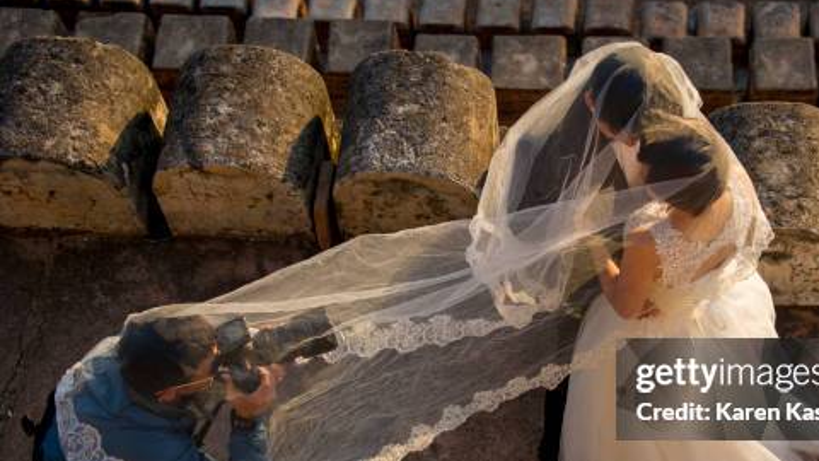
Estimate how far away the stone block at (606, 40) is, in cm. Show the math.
Edge pixels: (580, 52), (636, 39)
Actual span: about 26.2 cm
Span in pixels = sqrt((636 - 580)^2 + (52 - 39)^2) = 57 px
Focal length: about 1200 px
Depth = focal length * actual span / span in pixels = 1200 * 26.2 / 57 = 551.6 cm
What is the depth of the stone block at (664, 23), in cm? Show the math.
Edge pixels: (640, 21), (688, 21)
Actual span: about 22.7 cm
Span in pixels = 688 - 640 = 48 px
Depth = focal length * actual span / span in pixels = 1200 * 22.7 / 48 = 567.5 cm
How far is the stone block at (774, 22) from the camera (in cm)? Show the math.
Edge pixels: (752, 19), (802, 19)
Actual span: about 23.7 cm
Span in pixels = 802 - 752 = 50 px
Depth = focal length * actual span / span in pixels = 1200 * 23.7 / 50 = 568.8 cm
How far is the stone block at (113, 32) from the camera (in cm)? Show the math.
Edge pixels: (80, 13), (150, 40)
Actual span: about 33.9 cm
Span in pixels = sqrt((150 - 80)^2 + (40 - 13)^2) = 75 px
Depth = focal length * actual span / span in pixels = 1200 * 33.9 / 75 = 542.4 cm
